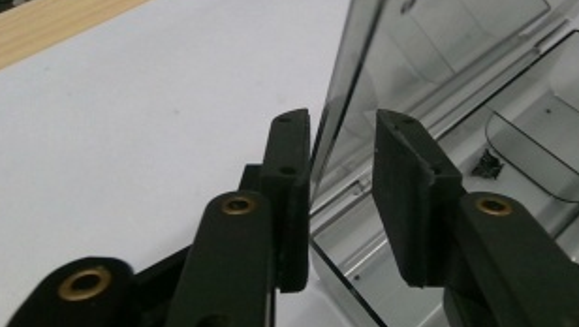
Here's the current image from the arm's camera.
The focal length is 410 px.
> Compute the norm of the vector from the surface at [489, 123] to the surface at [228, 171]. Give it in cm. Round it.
14 cm
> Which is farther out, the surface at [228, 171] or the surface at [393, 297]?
the surface at [228, 171]
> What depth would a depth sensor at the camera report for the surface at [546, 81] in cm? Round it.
23 cm
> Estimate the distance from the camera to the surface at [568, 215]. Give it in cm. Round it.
19 cm
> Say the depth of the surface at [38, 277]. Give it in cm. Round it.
21 cm
